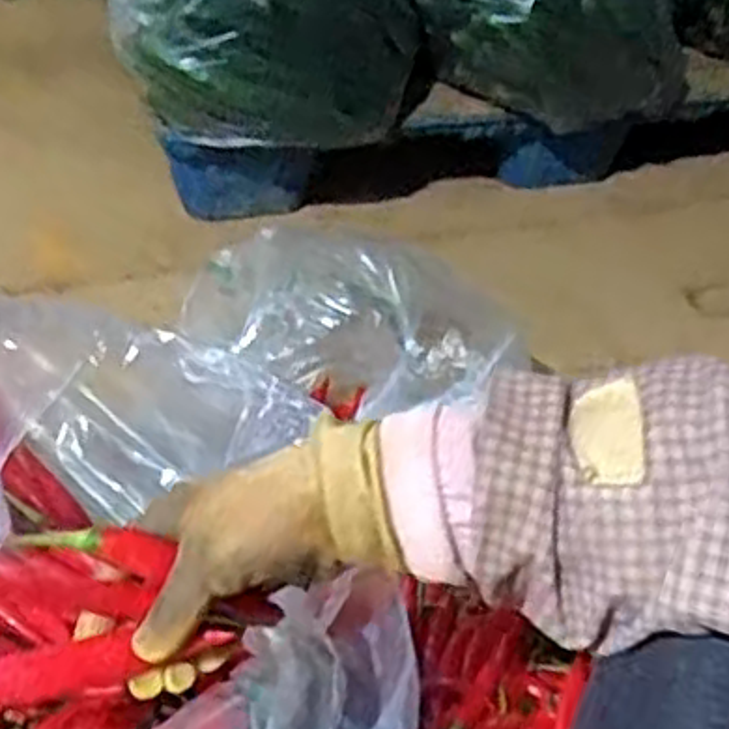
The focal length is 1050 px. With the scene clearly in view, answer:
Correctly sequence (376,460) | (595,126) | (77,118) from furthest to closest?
(77,118) → (595,126) → (376,460)

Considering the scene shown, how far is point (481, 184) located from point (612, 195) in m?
0.215

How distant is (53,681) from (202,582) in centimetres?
7.6

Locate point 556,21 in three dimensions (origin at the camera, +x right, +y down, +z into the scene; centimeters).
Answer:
(23.3, -41.9, 129.0)

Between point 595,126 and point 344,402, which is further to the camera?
point 595,126

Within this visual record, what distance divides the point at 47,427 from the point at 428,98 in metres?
0.865

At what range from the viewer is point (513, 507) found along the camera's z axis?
0.378m

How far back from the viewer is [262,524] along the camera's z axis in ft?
1.380

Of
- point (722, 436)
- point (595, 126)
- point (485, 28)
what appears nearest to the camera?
point (722, 436)

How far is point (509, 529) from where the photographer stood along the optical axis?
14.89 inches

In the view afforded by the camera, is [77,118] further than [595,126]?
Yes

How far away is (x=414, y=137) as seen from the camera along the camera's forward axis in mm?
1367

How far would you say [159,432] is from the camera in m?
0.642

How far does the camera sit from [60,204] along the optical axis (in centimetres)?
146.1

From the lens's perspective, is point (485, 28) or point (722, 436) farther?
point (485, 28)

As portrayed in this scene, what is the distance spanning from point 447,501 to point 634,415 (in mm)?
75

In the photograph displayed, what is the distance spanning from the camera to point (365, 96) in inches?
50.46

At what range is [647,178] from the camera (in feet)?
5.090

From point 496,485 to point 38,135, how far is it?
1.326 meters

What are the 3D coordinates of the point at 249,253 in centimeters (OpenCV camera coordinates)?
(-11.3, -10.9, 102.4)

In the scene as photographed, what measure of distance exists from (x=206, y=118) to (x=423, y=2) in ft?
1.013

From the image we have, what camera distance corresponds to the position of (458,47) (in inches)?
51.70

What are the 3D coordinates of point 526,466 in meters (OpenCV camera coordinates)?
(0.056, 0.036, 0.380)
